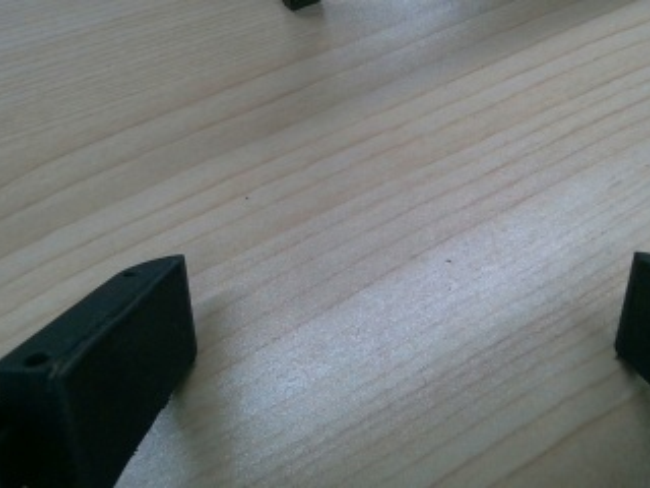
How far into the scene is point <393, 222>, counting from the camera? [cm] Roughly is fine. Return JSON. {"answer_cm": 15}
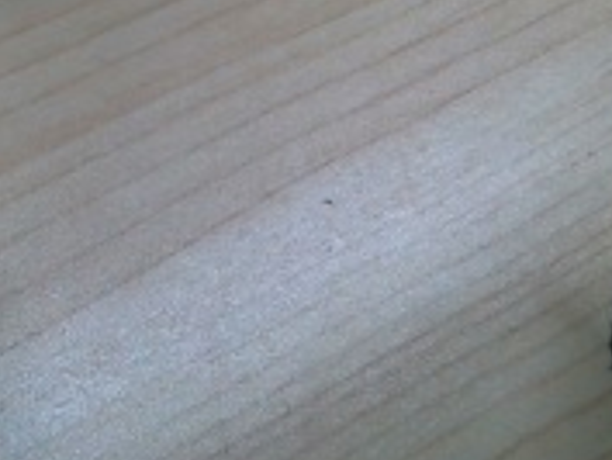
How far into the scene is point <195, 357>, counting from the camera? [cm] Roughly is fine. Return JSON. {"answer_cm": 13}
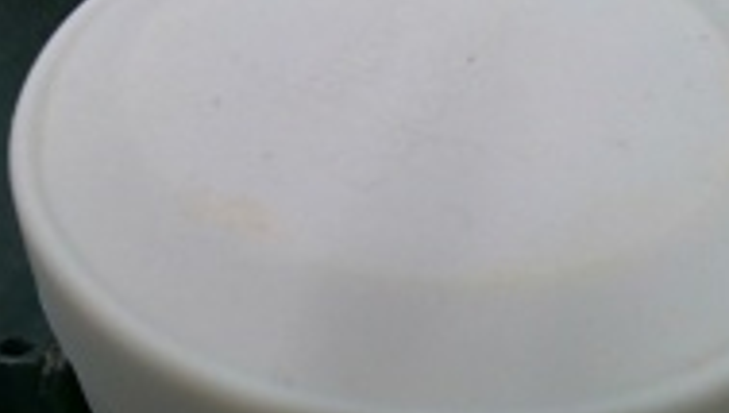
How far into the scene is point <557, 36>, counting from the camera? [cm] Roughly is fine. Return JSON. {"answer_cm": 7}
